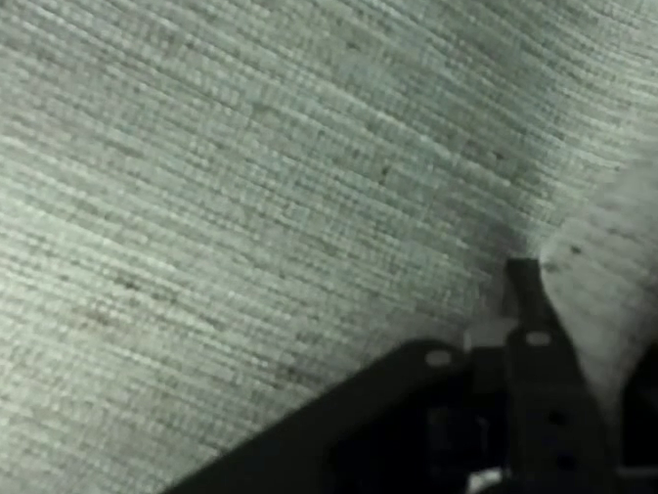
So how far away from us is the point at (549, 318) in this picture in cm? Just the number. 13.3
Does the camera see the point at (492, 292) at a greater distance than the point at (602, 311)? Yes.
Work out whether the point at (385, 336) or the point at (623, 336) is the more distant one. point at (385, 336)
